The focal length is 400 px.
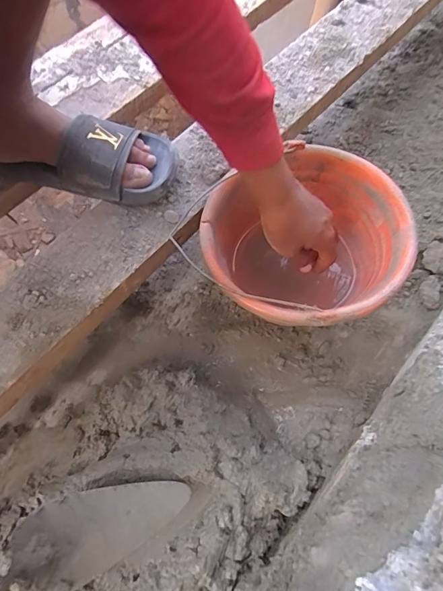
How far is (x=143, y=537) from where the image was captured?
43.9 centimetres

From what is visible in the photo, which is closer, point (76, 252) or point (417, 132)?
point (76, 252)

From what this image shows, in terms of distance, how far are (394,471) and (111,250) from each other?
36.0cm

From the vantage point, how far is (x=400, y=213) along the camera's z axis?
1.579ft

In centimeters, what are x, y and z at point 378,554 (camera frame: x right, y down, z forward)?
(10.0, 16.5, 25.7)

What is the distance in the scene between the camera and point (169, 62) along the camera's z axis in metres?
0.319

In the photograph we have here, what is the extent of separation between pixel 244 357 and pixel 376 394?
179 millimetres

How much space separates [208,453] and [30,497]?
0.241 meters

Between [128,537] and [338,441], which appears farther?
[338,441]

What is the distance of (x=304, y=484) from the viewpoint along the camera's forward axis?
1.520ft

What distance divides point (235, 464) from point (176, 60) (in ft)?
1.329

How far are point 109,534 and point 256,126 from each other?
0.432 metres

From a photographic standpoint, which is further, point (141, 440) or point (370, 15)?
point (370, 15)

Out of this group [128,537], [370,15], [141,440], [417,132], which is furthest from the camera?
[417,132]

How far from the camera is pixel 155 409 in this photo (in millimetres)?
500

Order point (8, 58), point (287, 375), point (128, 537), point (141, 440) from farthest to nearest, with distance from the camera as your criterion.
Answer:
point (287, 375), point (141, 440), point (128, 537), point (8, 58)

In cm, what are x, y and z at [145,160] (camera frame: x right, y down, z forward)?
(-9.2, -16.3, 49.0)

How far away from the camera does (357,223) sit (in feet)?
1.806

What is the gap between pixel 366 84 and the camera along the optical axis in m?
0.794

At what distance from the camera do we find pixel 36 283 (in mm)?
448

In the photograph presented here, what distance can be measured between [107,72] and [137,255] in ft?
1.019

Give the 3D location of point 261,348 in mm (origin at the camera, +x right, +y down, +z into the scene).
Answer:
(58, 76, 581)

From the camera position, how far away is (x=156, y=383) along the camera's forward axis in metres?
0.515
